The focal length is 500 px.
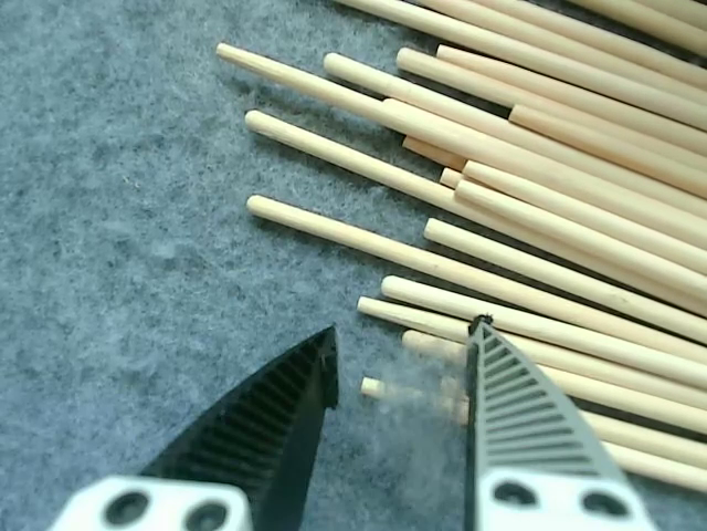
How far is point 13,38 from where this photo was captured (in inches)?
6.18

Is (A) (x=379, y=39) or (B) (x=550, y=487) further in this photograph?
(A) (x=379, y=39)

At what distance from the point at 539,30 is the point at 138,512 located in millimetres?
146

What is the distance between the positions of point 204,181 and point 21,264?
0.200 ft

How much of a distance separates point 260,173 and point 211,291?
0.120ft

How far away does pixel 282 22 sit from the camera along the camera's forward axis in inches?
5.84

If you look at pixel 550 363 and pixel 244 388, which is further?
pixel 550 363

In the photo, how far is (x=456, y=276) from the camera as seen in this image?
0.134m

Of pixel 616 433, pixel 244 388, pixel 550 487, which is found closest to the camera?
pixel 550 487

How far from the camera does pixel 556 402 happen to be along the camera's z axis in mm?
96

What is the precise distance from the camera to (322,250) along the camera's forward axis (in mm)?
141

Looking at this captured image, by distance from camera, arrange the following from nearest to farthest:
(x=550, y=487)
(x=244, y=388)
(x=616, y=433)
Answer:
(x=550, y=487) < (x=244, y=388) < (x=616, y=433)

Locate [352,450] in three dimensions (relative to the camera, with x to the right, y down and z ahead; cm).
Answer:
(0.0, 5.0, 13.5)

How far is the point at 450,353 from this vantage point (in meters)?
0.134

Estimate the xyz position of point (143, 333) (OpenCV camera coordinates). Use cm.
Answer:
(-5.9, 2.0, 14.2)

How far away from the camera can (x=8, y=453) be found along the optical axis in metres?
0.144

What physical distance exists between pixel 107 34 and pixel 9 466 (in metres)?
0.131

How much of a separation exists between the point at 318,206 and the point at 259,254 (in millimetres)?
22

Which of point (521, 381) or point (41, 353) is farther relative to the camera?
point (41, 353)

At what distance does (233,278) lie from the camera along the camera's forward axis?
14.2 cm

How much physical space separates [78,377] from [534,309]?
0.422ft

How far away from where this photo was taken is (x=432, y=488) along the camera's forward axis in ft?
0.432

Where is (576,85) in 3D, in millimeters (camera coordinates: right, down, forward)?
(62, -49, 138)
